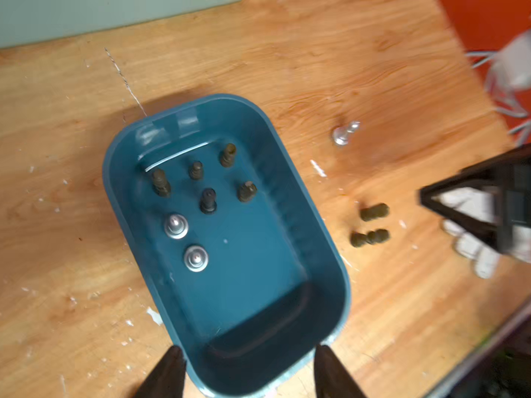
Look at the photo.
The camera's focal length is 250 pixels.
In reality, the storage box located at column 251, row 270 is 0.167 meters wide.
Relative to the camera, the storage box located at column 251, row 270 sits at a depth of 0.286 meters.
